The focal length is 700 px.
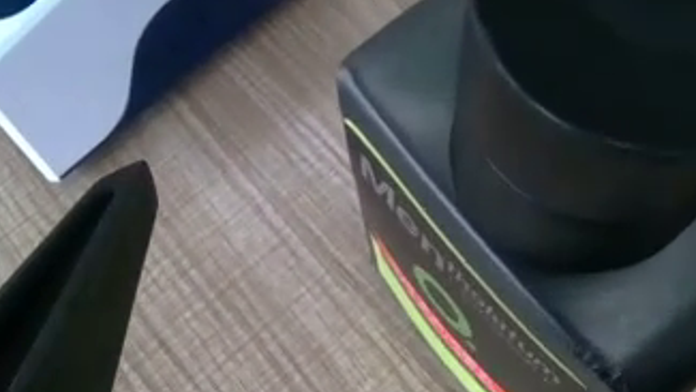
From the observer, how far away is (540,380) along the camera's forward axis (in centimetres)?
10.2

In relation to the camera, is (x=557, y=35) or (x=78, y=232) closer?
(x=557, y=35)

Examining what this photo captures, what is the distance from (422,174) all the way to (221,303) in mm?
111

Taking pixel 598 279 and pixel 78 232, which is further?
pixel 78 232

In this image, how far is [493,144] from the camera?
0.230 ft

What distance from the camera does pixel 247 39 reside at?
21.6 centimetres

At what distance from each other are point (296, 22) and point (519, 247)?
0.497ft

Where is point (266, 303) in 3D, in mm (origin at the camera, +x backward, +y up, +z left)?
(-187, -29, 21)

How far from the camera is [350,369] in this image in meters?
0.180

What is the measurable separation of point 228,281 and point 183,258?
0.047 ft

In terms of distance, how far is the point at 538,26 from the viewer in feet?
0.200

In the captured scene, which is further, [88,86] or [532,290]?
[88,86]

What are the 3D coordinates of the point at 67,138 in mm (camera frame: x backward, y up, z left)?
(-188, 15, 74)

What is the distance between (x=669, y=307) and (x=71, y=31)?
0.473 ft

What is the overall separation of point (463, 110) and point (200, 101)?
5.76 inches

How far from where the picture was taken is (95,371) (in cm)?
9.6

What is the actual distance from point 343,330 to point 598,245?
0.376ft

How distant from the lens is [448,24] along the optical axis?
0.310 feet

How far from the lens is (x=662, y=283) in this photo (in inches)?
3.27

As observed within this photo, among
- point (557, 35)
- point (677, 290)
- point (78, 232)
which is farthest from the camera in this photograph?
point (78, 232)

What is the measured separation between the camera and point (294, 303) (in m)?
0.186

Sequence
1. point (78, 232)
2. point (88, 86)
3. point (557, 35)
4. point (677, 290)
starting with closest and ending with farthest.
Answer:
1. point (557, 35)
2. point (677, 290)
3. point (78, 232)
4. point (88, 86)

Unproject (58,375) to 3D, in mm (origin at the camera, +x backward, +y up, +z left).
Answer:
(-85, -22, 35)
